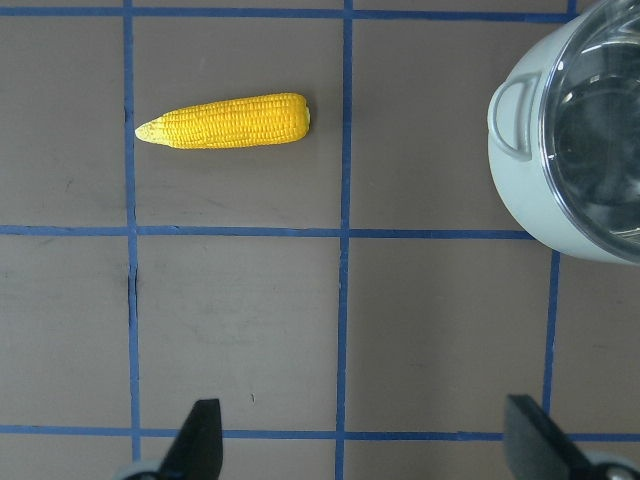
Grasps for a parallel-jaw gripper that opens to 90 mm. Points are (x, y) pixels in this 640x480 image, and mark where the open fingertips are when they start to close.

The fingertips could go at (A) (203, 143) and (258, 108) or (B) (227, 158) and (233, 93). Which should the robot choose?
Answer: B

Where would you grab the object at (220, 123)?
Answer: [[220, 95], [228, 158]]

